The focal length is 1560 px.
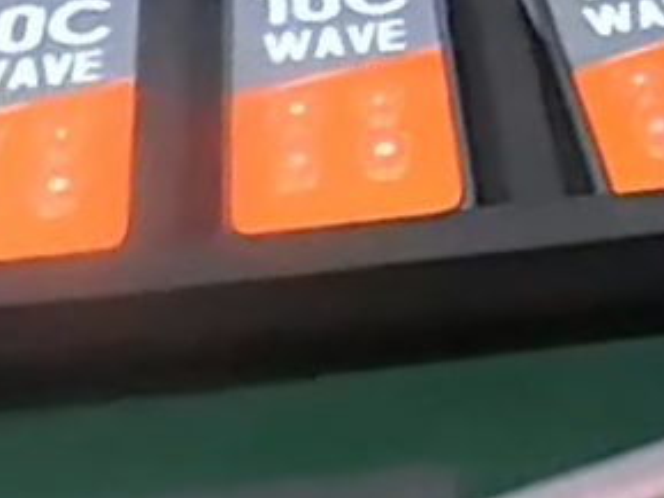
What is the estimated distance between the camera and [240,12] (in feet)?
1.87

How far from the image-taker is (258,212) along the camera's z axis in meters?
0.50

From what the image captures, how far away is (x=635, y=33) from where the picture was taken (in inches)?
21.30

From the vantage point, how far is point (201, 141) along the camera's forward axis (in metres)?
0.52

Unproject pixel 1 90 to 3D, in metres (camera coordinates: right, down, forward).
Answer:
(-0.112, -0.054, 0.557)

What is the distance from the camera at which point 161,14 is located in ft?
1.89

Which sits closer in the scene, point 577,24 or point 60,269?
point 60,269

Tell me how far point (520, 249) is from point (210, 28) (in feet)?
0.52

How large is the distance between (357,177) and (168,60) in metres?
0.09

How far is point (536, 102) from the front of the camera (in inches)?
20.46

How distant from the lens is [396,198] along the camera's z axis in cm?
49.5

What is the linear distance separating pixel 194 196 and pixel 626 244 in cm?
13.8

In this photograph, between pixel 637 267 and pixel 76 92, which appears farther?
pixel 76 92

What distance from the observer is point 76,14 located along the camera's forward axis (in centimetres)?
57.9

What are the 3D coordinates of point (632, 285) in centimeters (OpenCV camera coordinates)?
(9.2, 1.1, 47.4)

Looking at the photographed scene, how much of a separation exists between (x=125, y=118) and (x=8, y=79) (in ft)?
0.16

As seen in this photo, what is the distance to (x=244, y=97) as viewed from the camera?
1.761ft

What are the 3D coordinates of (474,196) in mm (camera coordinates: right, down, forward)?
(45, -17, 494)

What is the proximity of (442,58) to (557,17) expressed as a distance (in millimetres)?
45

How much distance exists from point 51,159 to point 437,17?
143 mm

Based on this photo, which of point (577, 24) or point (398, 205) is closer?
point (398, 205)
